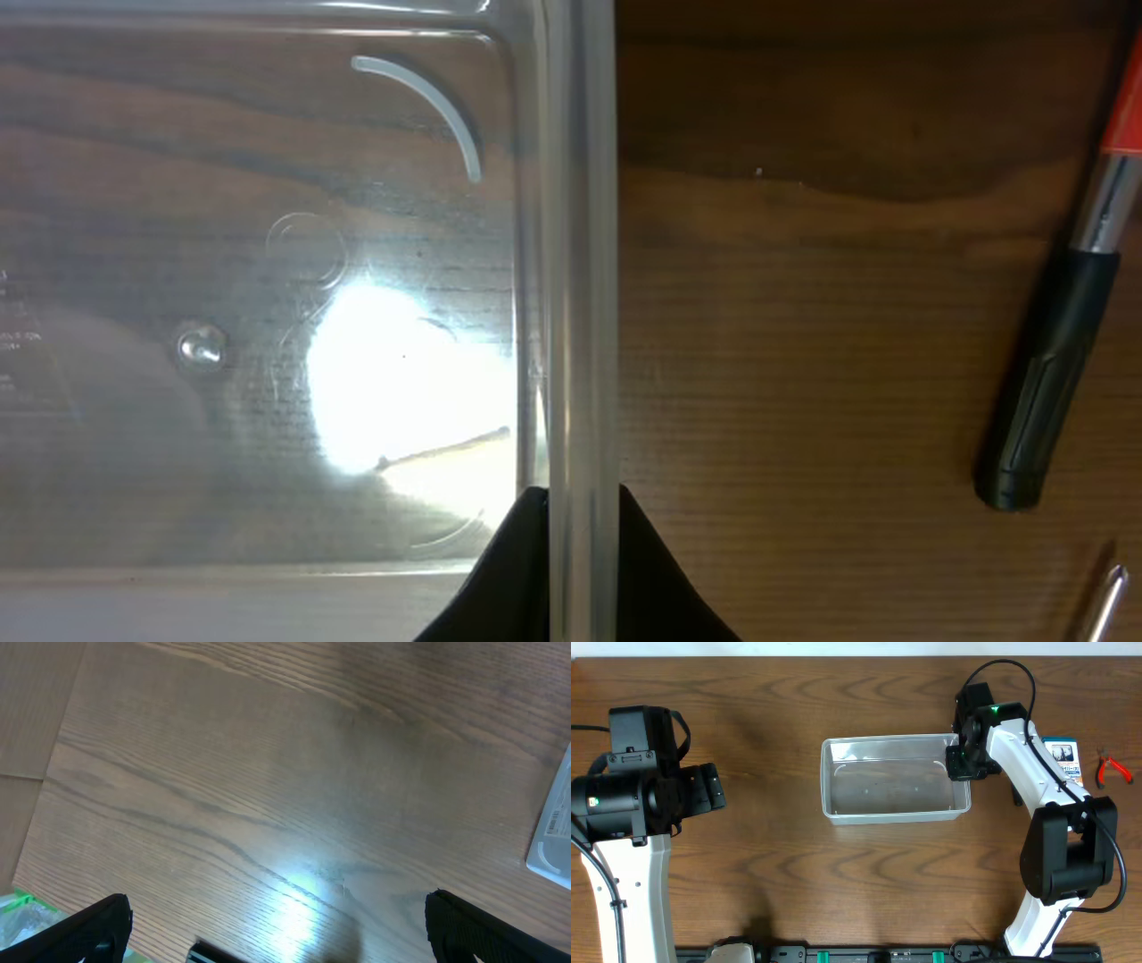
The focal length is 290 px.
Prompt: How far should I advance the hand so its fingertips are level with the container at [556, 835]?
A: 39.5 centimetres
B: 21.5 centimetres
Response: B: 21.5 centimetres

Prompt: So is the container at [556, 835] left of the fingers, or right of them?
A: left
B: right
Response: B: right

